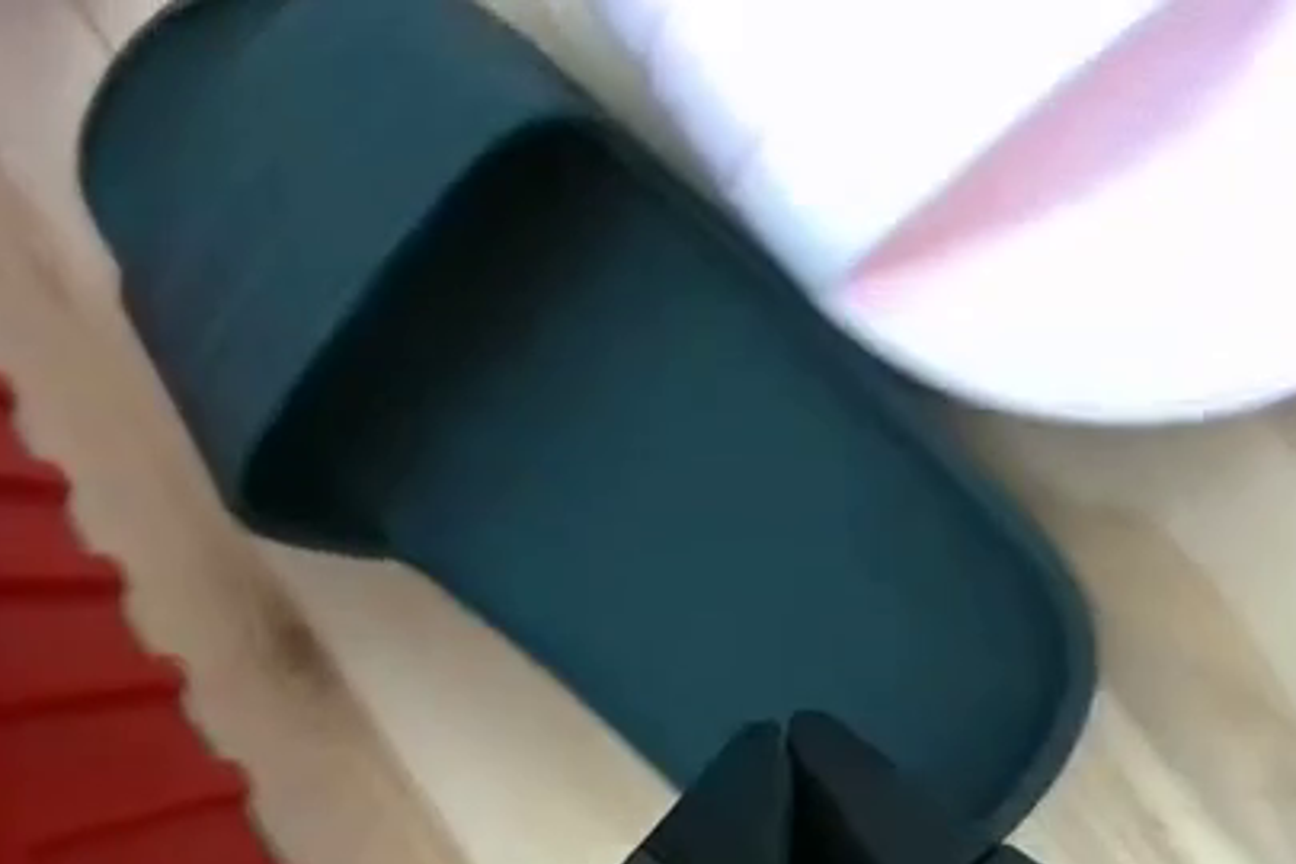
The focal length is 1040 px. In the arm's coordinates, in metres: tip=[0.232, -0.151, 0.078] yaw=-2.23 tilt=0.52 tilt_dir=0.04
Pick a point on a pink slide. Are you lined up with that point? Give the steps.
Pink slide: at (1128, 206)
Spot straight below the gripper: (901, 715)
Error right in the picture ≈ 0.037 m
Error up in the picture ≈ 0.081 m
Picture right, in the arm's axes = (cos(yaw), sin(yaw)) = (cos(-2.23), sin(-2.23)) = (-0.612, -0.790)
Picture up, in the arm's axes = (-sin(yaw), cos(yaw)) = (0.790, -0.612)
Move = error right × picture right + error up × picture up = 0.037 × (-0.612, -0.790) + 0.081 × (0.790, -0.612) = (0.041, -0.079) m
New position = tip + move = (0.232, -0.151) + (0.041, -0.079) = (0.273, -0.230) m
Distance to move = √(0.041² + (-0.079)²) = 0.089 m
Lined up (within 0.02 m)? 0.089 ≥ 0.02, so no
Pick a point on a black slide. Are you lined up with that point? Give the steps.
Black slide: at (516, 388)
Spot straight below the gripper: (901, 715)
Error right in the picture ≈ -0.067 m
Error up in the picture ≈ 0.058 m
Picture right, in the arm's axes = (cos(yaw), sin(yaw)) = (cos(-2.23), sin(-2.23)) = (-0.612, -0.790)
Picture up, in the arm's axes = (-sin(yaw), cos(yaw)) = (0.790, -0.612)
Move = error right × picture right + error up × picture up = -0.067 × (-0.612, -0.790) + 0.058 × (0.790, -0.612) = (0.087, 0.017) m
New position = tip + move = (0.232, -0.151) + (0.087, 0.017) = (0.319, -0.134) m
Distance to move = √(0.087² + 0.017²) = 0.089 m
Lined up (within 0.02 m)? 0.089 ≥ 0.02, so no
